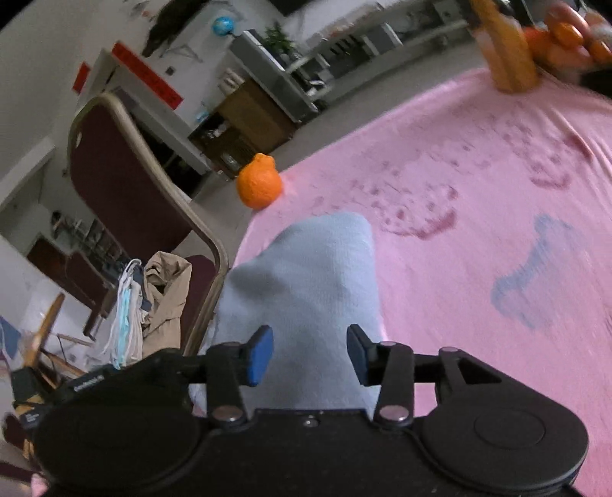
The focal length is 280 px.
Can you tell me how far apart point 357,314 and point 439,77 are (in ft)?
5.694

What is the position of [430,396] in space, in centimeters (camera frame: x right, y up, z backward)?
(8.9, -9.8, -18.2)

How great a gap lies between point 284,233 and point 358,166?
21.8 centimetres

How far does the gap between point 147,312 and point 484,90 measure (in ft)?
2.379

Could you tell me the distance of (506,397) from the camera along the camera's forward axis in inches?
2.09

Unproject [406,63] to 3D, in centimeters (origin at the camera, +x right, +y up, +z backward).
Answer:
(75.0, 156.9, -173.4)

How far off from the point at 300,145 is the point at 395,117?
5.160ft

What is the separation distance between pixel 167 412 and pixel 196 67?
2.822 metres

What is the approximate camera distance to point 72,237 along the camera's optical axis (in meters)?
3.478

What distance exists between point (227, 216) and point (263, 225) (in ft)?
5.243

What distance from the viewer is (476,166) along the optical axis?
0.938ft

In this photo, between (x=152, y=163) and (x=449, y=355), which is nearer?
(x=449, y=355)

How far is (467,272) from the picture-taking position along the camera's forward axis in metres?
0.228

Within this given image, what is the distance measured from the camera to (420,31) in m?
1.476

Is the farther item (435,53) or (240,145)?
(240,145)

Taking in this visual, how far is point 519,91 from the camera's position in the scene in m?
0.287

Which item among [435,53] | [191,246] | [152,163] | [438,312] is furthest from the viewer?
[435,53]

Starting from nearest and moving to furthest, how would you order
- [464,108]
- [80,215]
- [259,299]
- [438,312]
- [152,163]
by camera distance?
1. [438,312]
2. [259,299]
3. [464,108]
4. [152,163]
5. [80,215]

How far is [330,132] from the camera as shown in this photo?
1730 mm

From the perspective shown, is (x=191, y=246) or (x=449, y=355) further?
(x=191, y=246)

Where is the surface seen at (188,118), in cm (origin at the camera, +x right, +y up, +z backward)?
(-122.8, 145.4, -240.3)

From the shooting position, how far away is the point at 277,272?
0.292 meters

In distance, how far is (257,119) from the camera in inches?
80.68
